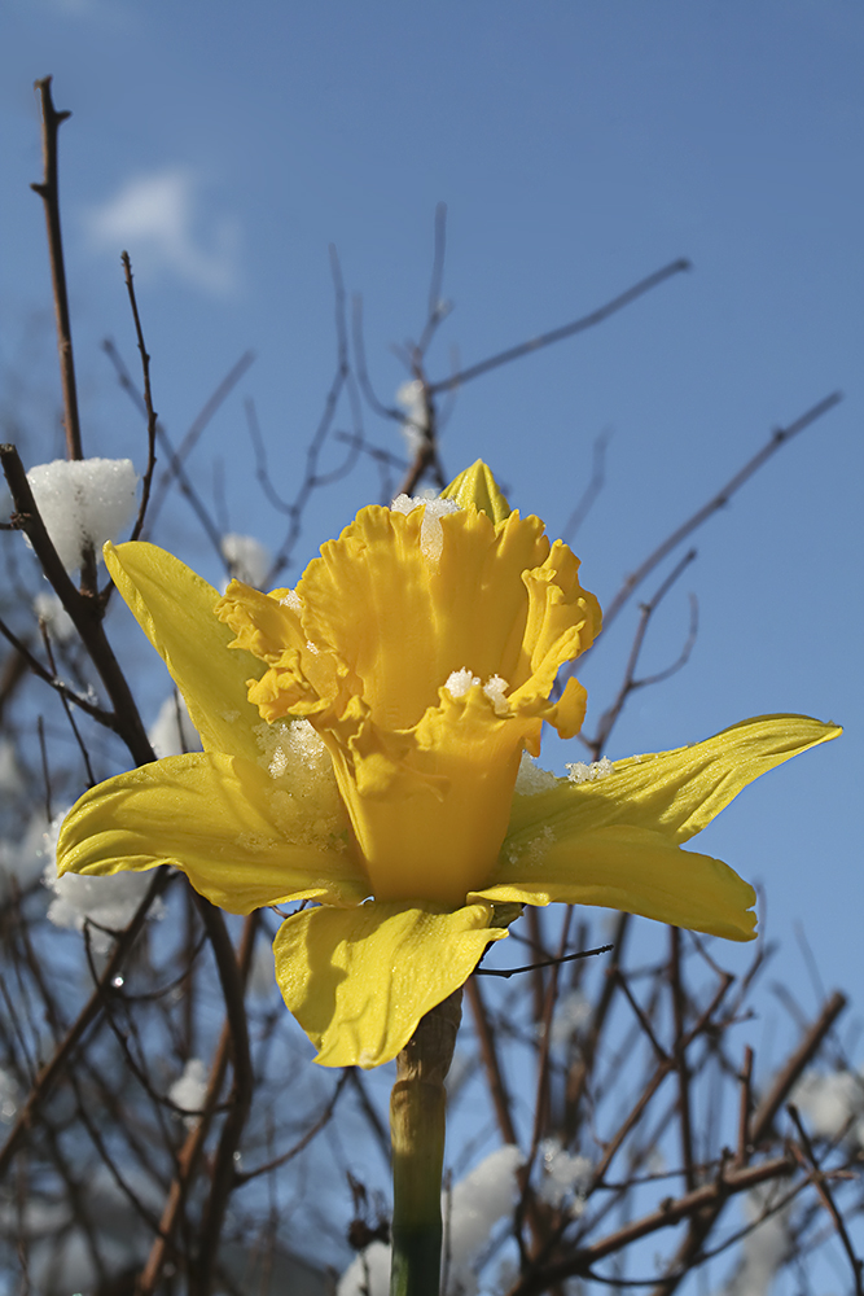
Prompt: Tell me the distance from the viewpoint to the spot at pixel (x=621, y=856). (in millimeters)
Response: 206

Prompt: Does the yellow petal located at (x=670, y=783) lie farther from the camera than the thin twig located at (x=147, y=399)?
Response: no

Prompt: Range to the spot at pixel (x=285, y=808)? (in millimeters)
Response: 214

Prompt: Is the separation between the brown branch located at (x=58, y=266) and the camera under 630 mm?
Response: yes

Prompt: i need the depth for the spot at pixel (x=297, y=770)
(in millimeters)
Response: 217

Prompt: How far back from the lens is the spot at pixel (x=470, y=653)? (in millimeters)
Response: 218

